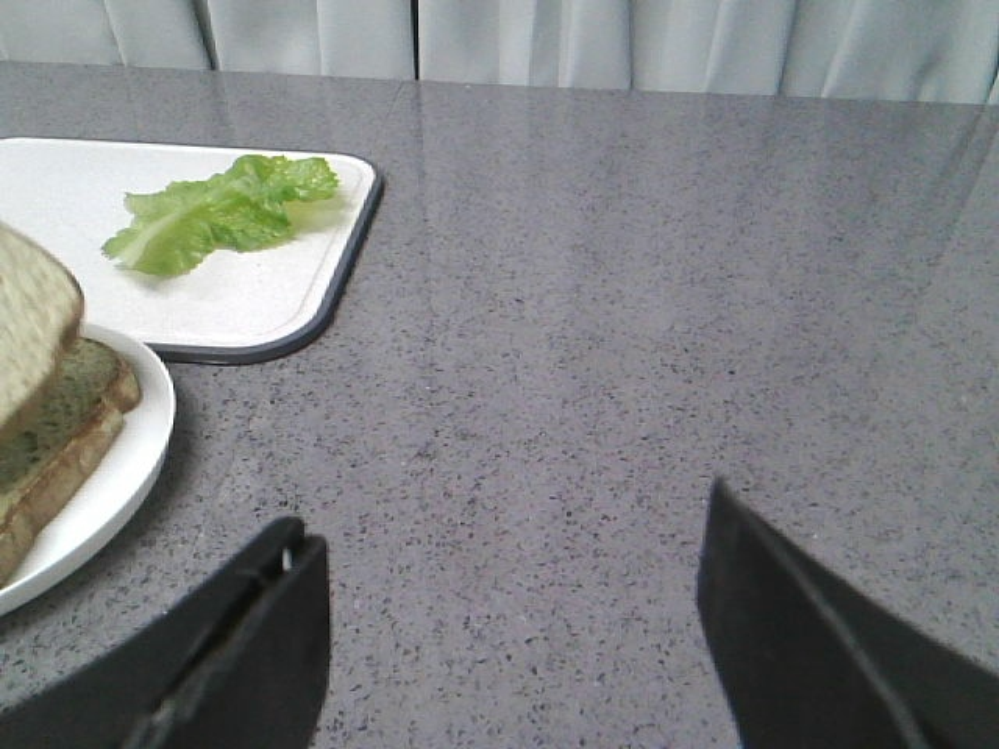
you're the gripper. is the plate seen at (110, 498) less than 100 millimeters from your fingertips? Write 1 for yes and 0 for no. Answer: 0
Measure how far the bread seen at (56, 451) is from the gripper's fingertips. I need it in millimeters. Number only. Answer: 271
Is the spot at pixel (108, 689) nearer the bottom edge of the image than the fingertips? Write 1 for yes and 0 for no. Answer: 1
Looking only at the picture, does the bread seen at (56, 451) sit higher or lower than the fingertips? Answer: higher
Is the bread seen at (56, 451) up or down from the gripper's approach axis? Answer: down
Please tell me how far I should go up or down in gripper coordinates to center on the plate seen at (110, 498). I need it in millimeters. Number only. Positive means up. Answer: -95
